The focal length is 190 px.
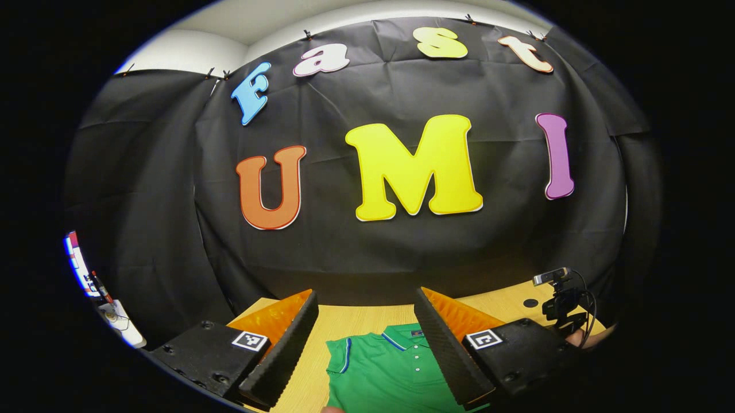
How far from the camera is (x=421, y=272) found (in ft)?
1.495

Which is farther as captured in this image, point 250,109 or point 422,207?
point 250,109

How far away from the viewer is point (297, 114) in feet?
1.640

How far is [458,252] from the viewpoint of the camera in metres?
0.432

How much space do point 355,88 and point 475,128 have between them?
0.376m

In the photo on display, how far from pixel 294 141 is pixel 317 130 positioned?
0.279 ft

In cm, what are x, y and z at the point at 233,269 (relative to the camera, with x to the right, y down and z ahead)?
(-54.1, 27.6, 57.1)

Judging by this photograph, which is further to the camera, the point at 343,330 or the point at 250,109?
the point at 250,109

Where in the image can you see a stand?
(560, 292)

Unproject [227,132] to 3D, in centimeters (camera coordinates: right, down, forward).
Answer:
(-58.5, -36.9, 54.3)

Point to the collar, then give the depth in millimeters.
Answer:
(405, 334), 368 millimeters

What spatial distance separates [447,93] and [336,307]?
821mm

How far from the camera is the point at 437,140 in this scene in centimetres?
40.9

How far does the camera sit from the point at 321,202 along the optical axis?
0.491 metres

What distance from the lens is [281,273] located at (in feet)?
1.717

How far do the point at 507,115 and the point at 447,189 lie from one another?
337mm

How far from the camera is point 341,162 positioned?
0.475 meters

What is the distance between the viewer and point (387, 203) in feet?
1.491
